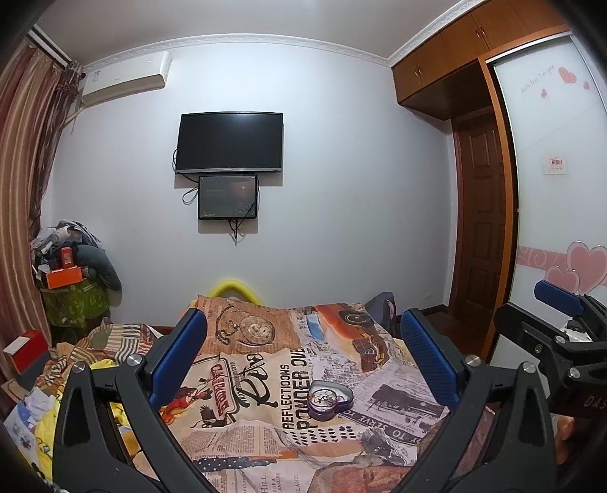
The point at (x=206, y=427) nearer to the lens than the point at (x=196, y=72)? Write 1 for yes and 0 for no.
1
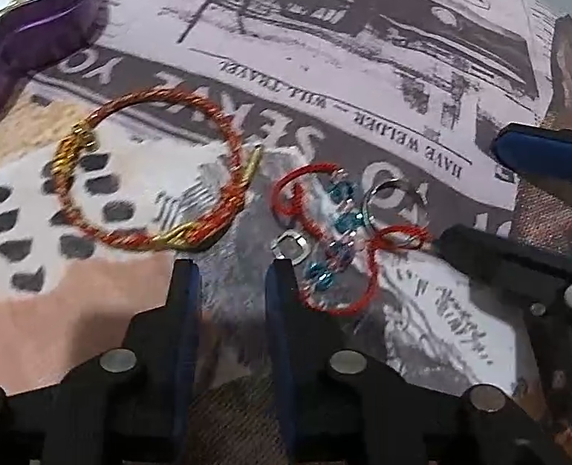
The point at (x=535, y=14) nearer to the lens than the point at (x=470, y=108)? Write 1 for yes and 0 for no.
0
